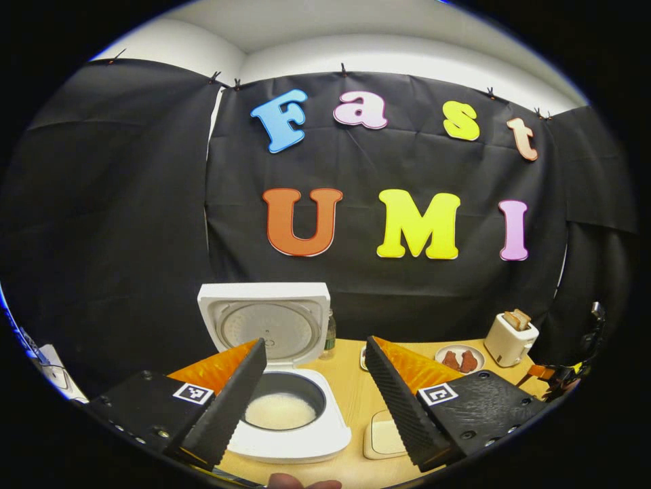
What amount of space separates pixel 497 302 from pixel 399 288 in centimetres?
48.1

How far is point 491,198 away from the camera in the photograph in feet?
2.22

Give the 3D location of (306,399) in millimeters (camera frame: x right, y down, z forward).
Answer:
(-43, 398, 369)

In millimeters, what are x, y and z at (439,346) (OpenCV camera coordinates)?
(423, 426, 641)

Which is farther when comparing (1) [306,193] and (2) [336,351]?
(1) [306,193]

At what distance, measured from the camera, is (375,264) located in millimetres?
807

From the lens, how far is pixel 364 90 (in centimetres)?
68.9

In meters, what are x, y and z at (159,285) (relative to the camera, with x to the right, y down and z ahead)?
(-0.616, 0.171, 0.614)

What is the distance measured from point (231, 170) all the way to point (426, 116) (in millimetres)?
857

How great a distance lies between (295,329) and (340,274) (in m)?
0.48

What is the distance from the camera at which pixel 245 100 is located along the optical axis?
75.5 cm

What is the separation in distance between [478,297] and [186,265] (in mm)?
1212

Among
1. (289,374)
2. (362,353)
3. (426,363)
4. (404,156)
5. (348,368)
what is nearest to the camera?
(426,363)

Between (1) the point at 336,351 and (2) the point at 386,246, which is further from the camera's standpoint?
(2) the point at 386,246

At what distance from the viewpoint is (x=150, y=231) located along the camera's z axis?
22.85 inches

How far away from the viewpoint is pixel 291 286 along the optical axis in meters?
0.35

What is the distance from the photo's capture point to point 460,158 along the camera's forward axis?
0.67m

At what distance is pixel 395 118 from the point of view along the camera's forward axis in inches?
27.50

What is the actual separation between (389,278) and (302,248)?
0.36 metres

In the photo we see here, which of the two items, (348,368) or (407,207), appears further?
(407,207)

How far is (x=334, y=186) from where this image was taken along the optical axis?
2.602ft

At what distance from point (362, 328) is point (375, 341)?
0.76 metres

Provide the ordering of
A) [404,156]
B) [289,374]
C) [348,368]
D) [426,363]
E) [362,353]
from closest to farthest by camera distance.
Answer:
[426,363], [289,374], [348,368], [362,353], [404,156]
